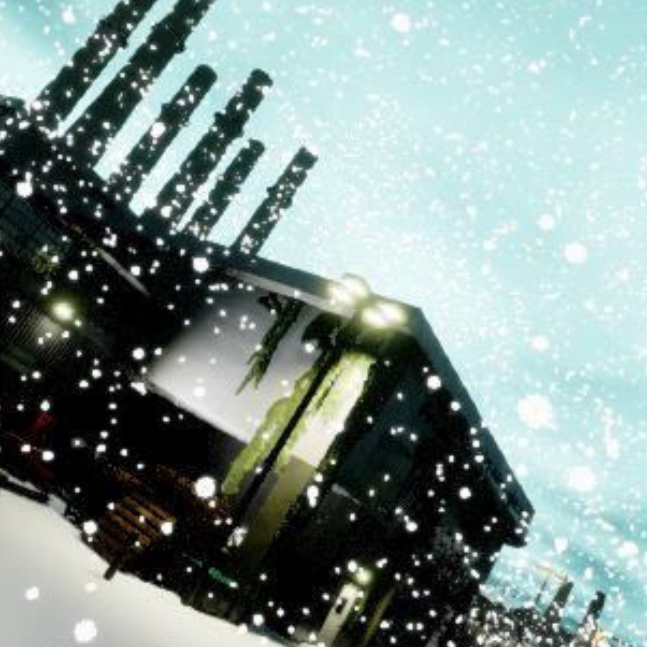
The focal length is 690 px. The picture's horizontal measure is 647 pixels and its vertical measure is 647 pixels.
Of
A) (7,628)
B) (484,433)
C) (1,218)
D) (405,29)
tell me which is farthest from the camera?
(484,433)

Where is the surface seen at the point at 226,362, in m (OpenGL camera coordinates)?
(-3.49, -1.42, -24.64)

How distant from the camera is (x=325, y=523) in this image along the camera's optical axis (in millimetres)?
23777

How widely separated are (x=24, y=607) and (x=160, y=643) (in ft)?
11.2

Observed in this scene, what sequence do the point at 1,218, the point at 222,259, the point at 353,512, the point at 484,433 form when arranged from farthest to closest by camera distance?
the point at 484,433
the point at 222,259
the point at 353,512
the point at 1,218

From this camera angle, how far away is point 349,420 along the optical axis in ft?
69.3

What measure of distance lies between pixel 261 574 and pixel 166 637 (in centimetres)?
619

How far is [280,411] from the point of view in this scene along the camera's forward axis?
73.9 ft

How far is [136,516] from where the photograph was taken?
19002 millimetres

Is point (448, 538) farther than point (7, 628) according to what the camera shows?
Yes

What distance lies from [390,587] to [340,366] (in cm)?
1128

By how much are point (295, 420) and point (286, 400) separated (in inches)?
136

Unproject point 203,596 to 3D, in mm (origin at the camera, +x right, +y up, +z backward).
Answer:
(-3205, -7259, -18137)

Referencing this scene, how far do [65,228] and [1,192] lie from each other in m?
2.38

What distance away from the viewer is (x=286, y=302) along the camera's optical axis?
24.9 metres

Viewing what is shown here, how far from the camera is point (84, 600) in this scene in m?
12.7

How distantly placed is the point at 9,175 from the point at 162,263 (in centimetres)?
898

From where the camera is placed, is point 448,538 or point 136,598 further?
point 448,538

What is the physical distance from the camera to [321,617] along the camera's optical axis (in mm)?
24534

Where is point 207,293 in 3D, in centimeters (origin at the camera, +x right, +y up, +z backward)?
(-456, 114, -2684)

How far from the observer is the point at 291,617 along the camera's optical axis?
22.6 meters

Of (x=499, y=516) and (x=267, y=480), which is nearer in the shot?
(x=267, y=480)

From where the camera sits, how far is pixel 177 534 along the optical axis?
19.0 meters
